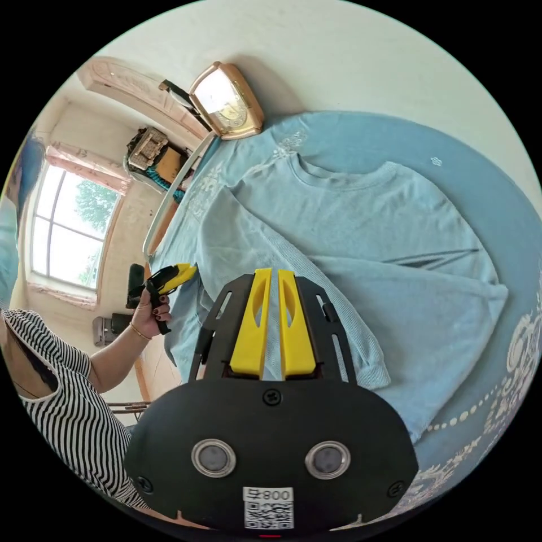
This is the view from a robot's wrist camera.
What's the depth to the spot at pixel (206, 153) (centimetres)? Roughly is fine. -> 73 centimeters
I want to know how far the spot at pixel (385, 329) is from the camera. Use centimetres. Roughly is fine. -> 20 centimeters
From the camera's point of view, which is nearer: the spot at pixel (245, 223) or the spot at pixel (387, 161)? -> the spot at pixel (387, 161)
